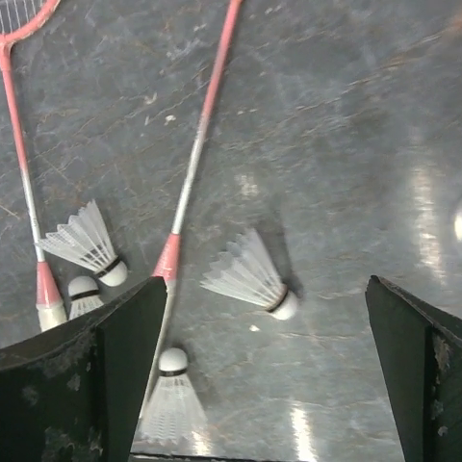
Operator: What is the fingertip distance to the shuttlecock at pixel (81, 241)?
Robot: 9.7 in
